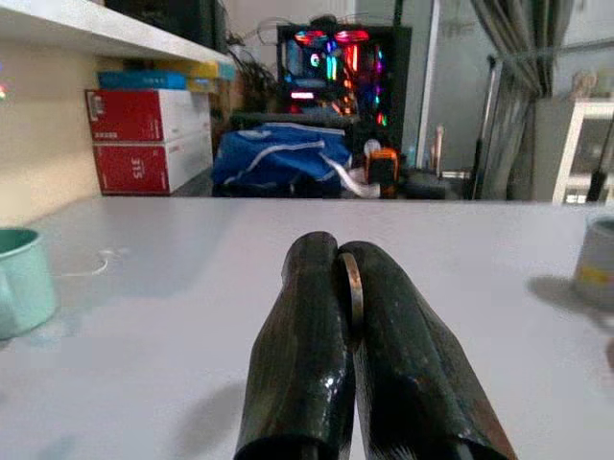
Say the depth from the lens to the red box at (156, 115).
From where the picture was taken, the red box at (156, 115) is about 77.8 cm away.
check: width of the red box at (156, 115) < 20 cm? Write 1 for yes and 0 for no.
1
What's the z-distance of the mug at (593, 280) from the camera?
The distance between the lens and the mug at (593, 280) is 39.4 cm.
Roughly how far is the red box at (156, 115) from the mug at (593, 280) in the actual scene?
The direct distance between the red box at (156, 115) and the mug at (593, 280) works out to 76.0 cm.
